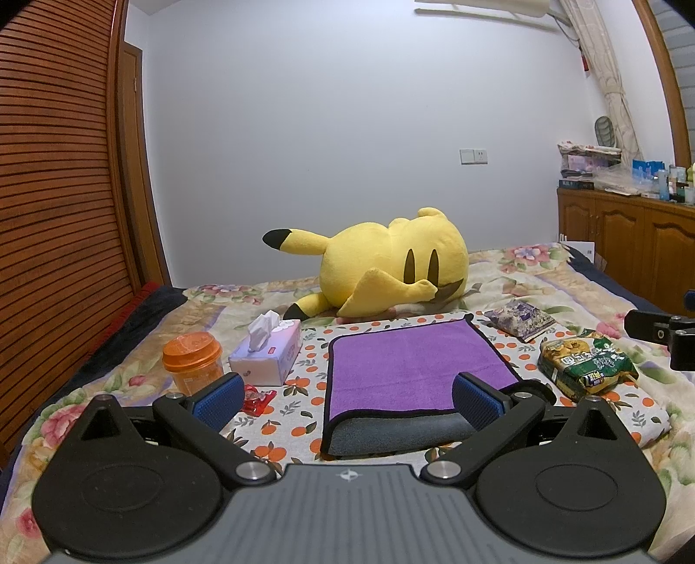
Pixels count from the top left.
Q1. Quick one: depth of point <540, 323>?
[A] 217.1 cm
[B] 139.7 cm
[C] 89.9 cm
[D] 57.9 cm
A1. [D]

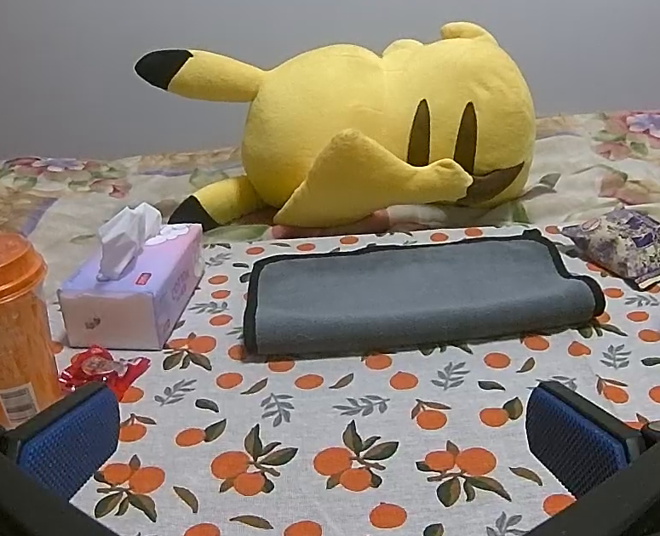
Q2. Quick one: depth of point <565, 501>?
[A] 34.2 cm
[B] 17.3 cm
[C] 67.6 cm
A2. [A]

